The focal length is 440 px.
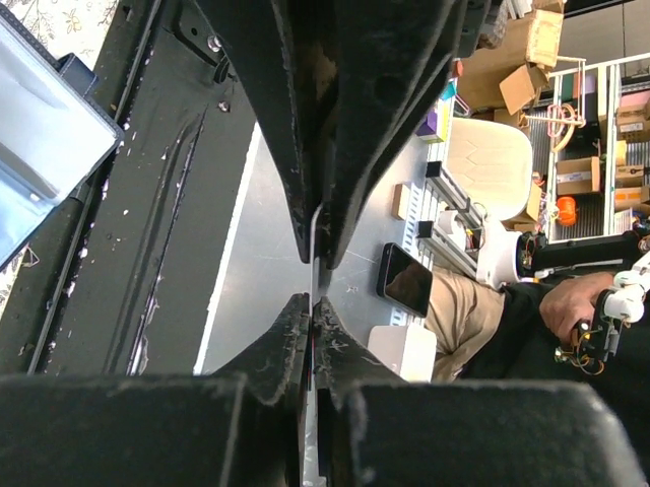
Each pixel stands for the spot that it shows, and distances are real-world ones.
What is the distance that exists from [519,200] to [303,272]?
3.553 ft

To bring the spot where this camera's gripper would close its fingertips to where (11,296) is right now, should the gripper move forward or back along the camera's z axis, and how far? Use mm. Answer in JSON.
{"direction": "forward", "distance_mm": 118}

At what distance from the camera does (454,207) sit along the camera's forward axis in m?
0.838

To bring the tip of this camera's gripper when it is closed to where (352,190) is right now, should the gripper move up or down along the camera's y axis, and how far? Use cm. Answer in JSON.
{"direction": "up", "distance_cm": 3.5}

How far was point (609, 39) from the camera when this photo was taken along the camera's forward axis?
3.753m

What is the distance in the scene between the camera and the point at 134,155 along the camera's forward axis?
0.332m

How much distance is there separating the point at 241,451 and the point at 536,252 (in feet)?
3.283

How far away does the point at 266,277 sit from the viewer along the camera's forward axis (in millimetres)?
445

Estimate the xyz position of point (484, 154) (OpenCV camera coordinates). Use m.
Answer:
(0.524, -0.291, 1.443)

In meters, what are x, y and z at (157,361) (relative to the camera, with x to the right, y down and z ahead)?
(-0.134, 0.095, 0.344)

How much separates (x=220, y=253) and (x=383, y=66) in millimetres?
331

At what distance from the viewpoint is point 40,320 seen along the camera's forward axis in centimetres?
27.9

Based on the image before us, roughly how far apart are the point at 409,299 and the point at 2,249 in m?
0.542

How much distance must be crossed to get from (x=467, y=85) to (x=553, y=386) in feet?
11.118

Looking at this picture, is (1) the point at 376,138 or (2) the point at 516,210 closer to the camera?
(1) the point at 376,138

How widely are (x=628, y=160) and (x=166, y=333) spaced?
13.525ft

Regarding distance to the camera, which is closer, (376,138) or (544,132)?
(376,138)

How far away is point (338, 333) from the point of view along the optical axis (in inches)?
4.14

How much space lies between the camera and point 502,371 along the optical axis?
862 millimetres

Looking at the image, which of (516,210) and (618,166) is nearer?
(516,210)

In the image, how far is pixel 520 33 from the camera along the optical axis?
9.478 ft

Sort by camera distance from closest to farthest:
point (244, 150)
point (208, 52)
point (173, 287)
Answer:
point (173, 287), point (208, 52), point (244, 150)

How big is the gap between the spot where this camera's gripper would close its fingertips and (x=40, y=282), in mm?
224

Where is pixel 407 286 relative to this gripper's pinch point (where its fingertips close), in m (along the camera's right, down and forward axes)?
(0.132, 0.046, 0.525)

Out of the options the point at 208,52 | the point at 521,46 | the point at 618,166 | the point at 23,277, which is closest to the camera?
the point at 23,277

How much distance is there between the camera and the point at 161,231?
0.350 metres

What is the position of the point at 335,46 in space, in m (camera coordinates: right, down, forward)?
(0.002, -0.041, 0.090)
